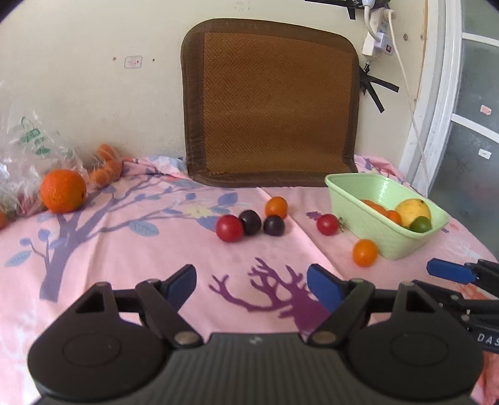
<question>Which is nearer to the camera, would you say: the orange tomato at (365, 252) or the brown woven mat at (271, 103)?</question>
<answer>The orange tomato</answer>
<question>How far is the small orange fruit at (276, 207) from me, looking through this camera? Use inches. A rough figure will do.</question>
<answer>About 12in</answer>
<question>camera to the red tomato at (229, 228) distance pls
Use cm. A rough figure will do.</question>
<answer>About 24cm</answer>
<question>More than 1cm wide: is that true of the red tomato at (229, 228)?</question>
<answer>Yes</answer>
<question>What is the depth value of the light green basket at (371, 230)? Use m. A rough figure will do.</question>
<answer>About 0.26m</answer>
